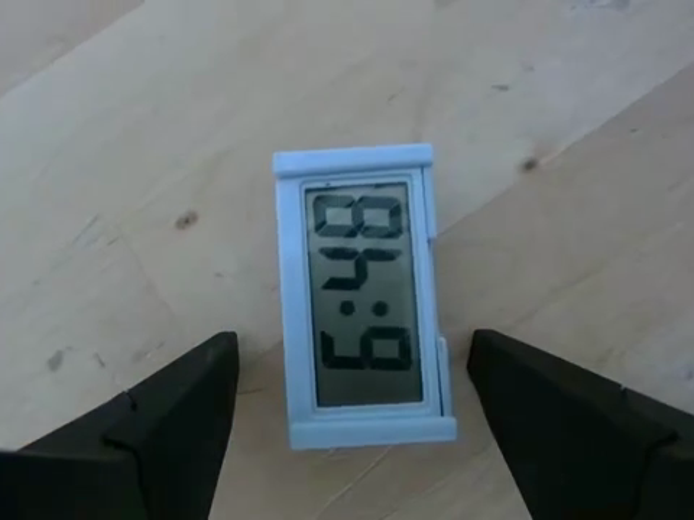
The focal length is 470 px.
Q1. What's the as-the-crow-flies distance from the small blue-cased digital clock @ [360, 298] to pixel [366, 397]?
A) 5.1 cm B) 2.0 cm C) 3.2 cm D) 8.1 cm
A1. B

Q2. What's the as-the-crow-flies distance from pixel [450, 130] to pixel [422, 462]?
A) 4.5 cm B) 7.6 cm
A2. B

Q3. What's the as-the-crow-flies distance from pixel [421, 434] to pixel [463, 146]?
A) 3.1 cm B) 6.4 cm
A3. B

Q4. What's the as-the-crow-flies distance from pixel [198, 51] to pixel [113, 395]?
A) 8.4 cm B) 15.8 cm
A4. A

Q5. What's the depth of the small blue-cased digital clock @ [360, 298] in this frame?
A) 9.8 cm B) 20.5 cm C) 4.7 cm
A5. A

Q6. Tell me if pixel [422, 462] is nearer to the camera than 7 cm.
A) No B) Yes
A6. A

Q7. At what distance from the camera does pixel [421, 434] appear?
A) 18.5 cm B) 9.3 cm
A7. B

